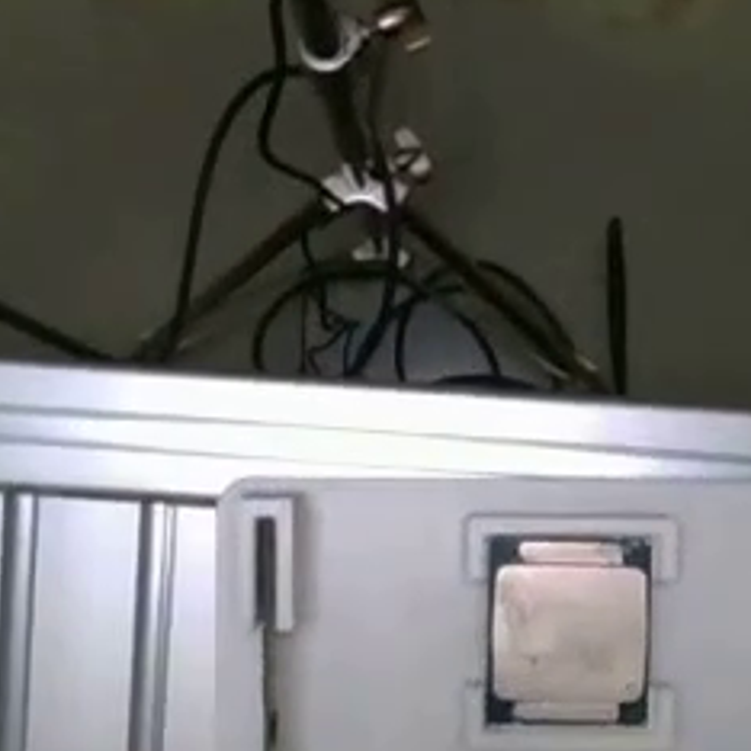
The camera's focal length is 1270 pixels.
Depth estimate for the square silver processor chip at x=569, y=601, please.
14 inches, roughly.
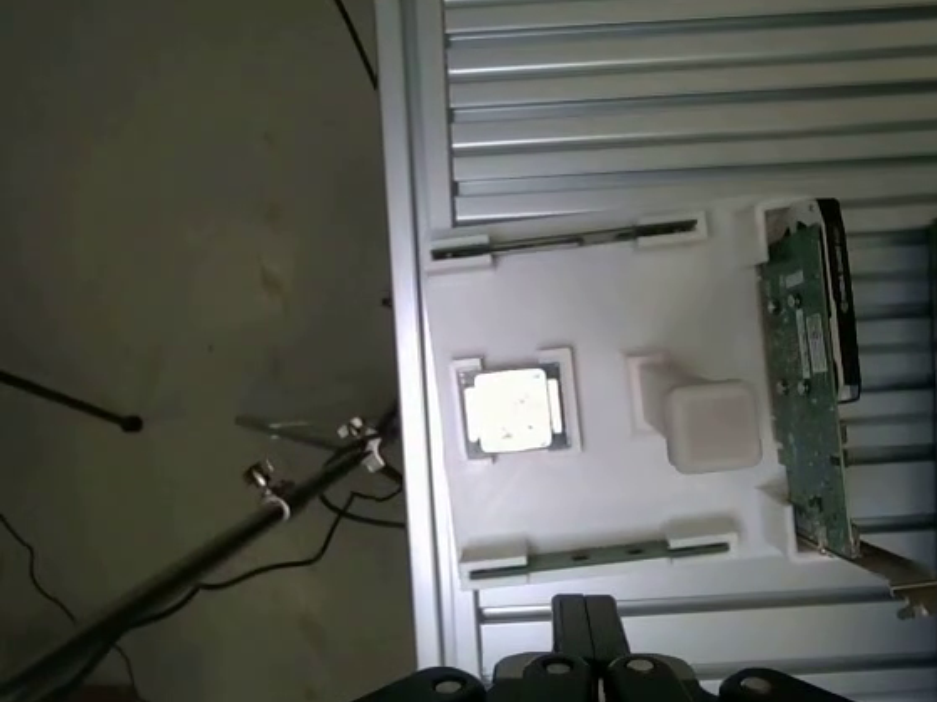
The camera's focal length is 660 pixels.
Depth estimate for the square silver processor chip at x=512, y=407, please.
14 inches, roughly.
